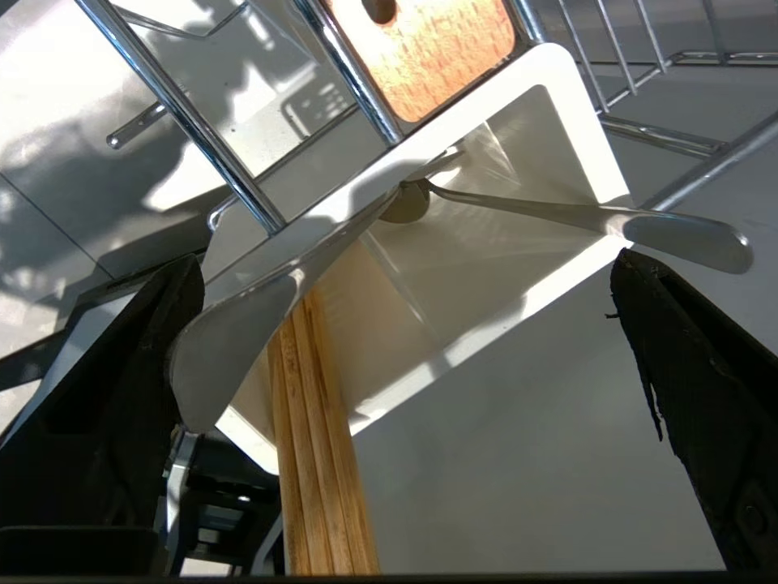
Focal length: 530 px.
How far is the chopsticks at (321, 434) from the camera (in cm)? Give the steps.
Physical size ≈ 2.6 cm
Edge pixels: (275, 439), (349, 431)
Apparent size = √((349 - 275)² + (439 - 431)²) = 74 px
Depth = focal length · physical size / apparent size = 530 · 2.6 / 74 = 18.6 cm
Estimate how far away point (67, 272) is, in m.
0.710
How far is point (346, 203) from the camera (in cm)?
15.9
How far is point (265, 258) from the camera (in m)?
0.164
